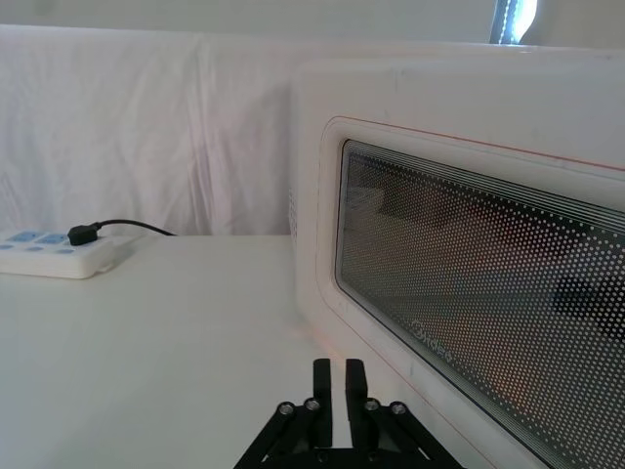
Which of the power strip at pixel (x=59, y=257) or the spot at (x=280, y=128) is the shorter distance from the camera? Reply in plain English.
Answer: The power strip at pixel (x=59, y=257) sits closer.
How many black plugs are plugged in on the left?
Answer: One plug
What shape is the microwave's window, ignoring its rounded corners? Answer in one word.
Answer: Rectangular
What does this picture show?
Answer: A black gripper points at a white surface with a white microwave on the right, a power strip with a black plug on the left, and a white cloth behind them.
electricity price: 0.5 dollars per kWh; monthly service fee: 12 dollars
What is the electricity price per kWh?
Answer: The electricity price is 0.5 dollars per kWh.
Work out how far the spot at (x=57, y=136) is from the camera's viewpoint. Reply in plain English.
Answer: It's roughly 61.2 cm from the lens.
